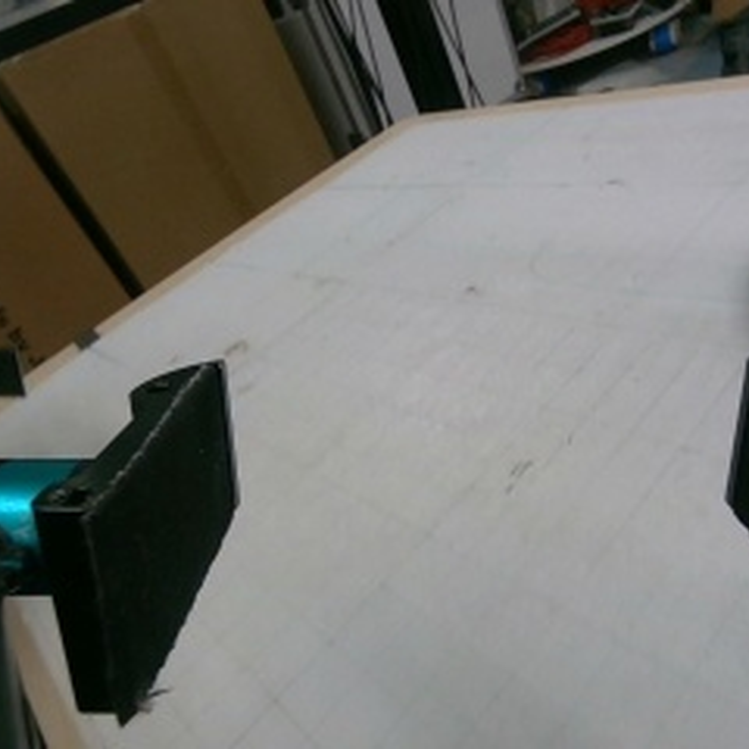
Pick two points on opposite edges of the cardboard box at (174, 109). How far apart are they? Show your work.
Actual size ≈ 71.9 cm
Edges: (69, 179), (277, 41)
Size in the image = sqrt((277 - 69)^2 + (179 - 41)^2) = 250 px
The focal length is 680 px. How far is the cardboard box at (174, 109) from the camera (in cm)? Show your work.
Depth = focal length * actual size / size in the image = 680 * 71.9 / 250 = 195.6 cm
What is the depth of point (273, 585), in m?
0.25
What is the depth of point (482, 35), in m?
2.42
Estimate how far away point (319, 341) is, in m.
0.39
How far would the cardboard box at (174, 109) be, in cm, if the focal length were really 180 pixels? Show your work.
Depth = focal length * actual size / size in the image = 180 * 71.9 / 250 = 51.8 cm
